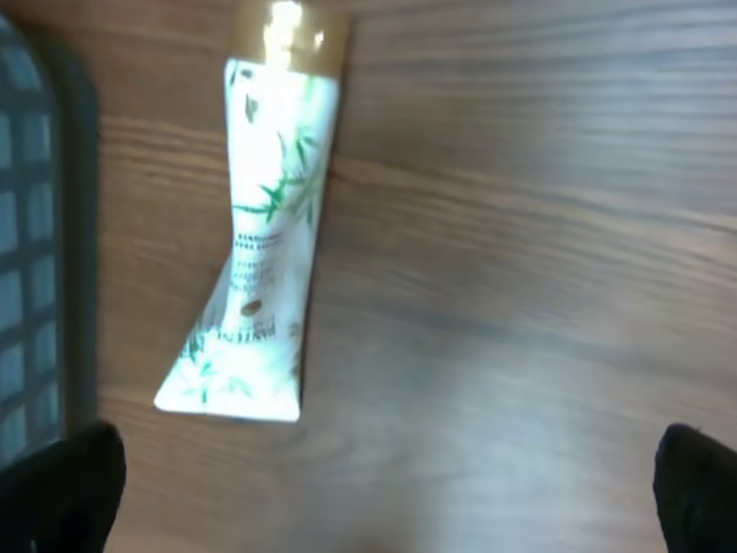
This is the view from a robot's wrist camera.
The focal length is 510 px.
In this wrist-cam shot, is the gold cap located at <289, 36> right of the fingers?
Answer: No
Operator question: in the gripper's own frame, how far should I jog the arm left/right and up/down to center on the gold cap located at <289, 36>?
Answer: Move the gripper 36 mm left and 68 mm up.
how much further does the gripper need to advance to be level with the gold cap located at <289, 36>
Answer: 143 mm more.
